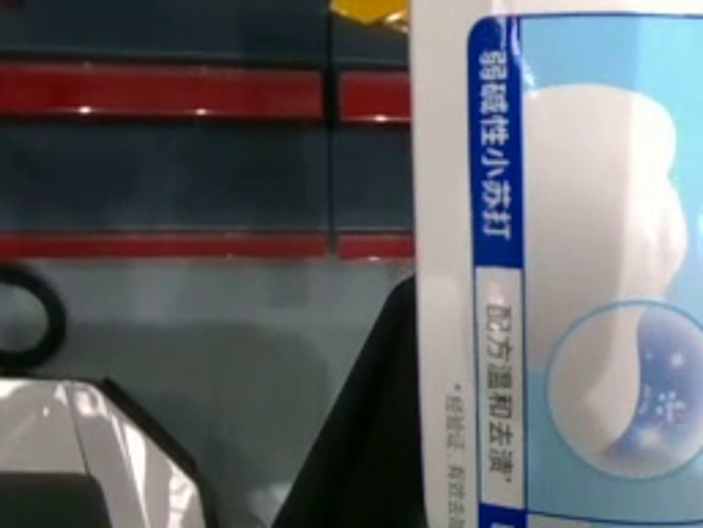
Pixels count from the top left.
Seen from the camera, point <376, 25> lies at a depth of 677mm.
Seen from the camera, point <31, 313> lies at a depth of 1157mm.
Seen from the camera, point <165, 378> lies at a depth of 1153mm.
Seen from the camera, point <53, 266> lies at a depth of 1155mm.
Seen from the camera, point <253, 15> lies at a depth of 673mm.
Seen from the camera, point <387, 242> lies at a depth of 1079mm.
